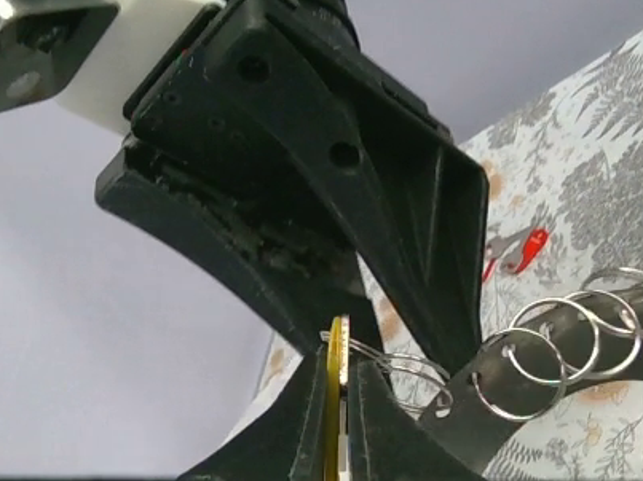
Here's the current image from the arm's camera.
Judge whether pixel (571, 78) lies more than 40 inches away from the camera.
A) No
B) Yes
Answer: A
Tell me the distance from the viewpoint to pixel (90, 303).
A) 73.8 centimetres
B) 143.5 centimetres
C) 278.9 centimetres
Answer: A
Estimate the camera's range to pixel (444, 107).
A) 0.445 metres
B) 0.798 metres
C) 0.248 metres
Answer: B
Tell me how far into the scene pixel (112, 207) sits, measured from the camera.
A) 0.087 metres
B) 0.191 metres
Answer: B
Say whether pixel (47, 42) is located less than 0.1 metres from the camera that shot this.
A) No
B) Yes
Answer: A
